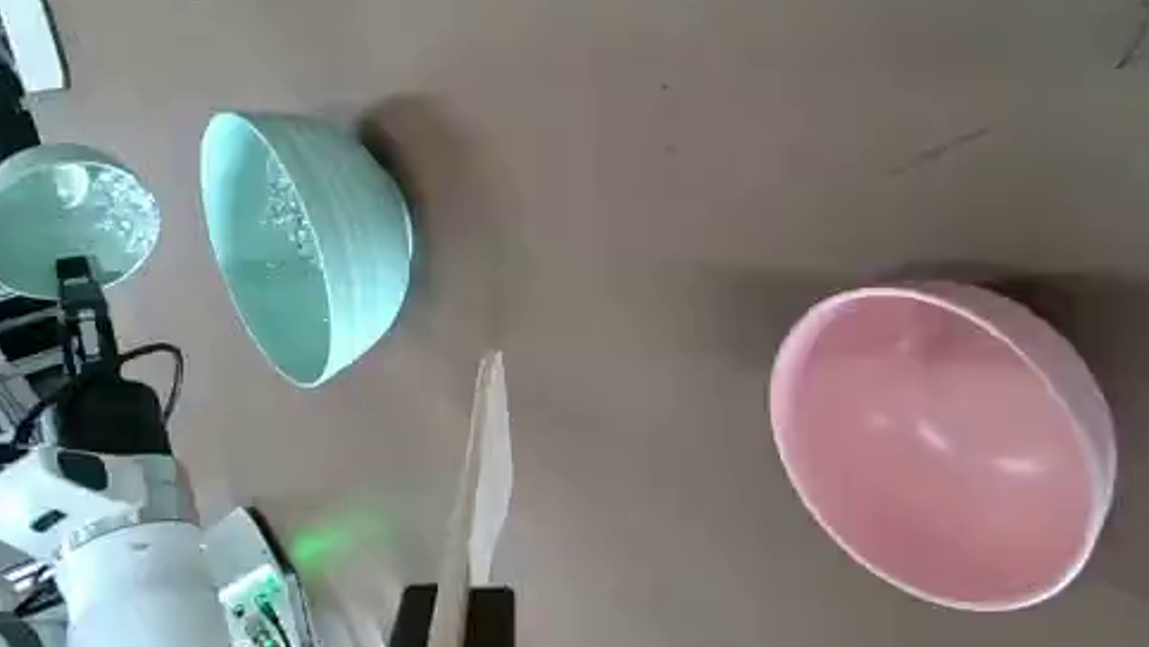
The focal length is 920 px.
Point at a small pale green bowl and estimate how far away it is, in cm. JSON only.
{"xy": [272, 239], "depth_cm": 72.2}
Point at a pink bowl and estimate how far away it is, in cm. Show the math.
Location: (945, 438)
Edge pixels: (779, 447), (1114, 447)
Size in the image = 1114 − 779 = 335 px
Real size ≈ 11.7 cm
Depth = focal length × real size ÷ size in the image = 920 × 11.7 ÷ 335 = 32.1 cm
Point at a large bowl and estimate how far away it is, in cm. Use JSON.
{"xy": [63, 200], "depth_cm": 58.5}
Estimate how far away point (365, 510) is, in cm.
92.7
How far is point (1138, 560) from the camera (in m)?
0.324
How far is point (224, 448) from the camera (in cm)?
129.1
